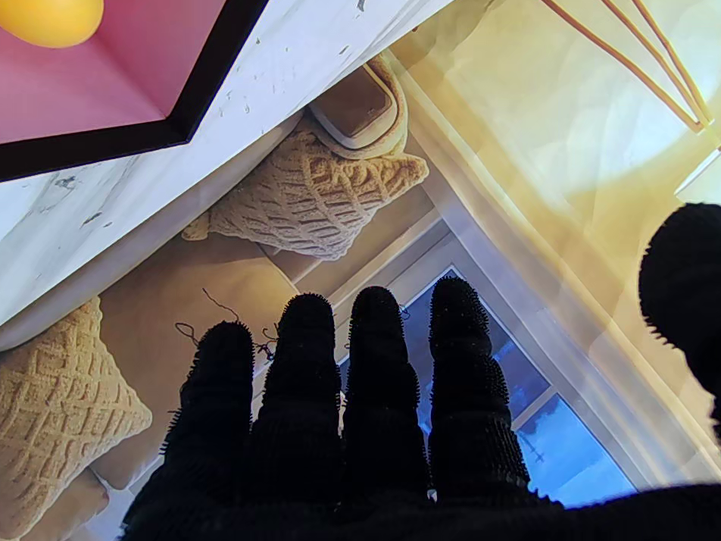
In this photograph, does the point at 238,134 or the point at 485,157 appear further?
the point at 485,157

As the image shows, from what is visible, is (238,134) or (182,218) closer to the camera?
(238,134)

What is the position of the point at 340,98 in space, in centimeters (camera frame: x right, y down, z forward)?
(-2.6, -23.1, 55.7)

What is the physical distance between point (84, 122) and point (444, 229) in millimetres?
445

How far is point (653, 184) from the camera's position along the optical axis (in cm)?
58.6

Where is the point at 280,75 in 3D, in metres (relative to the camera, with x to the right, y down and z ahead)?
(-0.071, -0.176, 0.375)

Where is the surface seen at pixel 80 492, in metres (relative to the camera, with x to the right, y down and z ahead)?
(-0.347, 0.276, 0.522)

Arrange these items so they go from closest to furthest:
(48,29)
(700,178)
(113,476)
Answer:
(48,29), (113,476), (700,178)

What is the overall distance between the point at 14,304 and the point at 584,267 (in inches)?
25.74

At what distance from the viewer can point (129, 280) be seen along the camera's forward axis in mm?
541

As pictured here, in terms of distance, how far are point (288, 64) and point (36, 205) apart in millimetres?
225

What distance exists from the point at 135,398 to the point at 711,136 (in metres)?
0.893

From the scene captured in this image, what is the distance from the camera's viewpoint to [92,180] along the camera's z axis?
31.4 cm

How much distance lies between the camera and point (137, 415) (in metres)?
0.530

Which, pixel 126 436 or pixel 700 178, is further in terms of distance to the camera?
pixel 700 178

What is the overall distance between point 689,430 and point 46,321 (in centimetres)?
86.1

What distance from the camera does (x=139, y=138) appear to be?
18.6 cm

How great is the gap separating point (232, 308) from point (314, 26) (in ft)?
1.119

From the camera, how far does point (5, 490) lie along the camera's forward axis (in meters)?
0.512

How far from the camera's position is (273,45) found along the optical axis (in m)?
0.329

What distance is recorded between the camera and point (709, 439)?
1.816ft

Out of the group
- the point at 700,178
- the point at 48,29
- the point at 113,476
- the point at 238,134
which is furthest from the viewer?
the point at 700,178

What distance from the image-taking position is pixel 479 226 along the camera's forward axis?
1.829 feet
